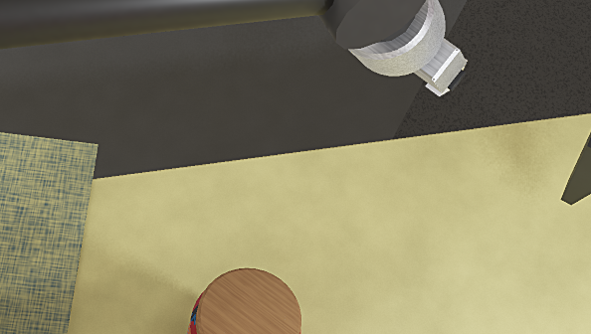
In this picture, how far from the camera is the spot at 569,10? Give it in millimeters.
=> About 1834 mm
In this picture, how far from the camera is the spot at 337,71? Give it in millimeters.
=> About 1189 mm
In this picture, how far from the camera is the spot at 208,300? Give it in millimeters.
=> About 587 mm
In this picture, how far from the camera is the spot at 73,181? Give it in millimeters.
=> About 727 mm
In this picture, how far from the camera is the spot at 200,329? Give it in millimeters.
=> About 578 mm
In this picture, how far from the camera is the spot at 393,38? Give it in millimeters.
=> About 552 mm
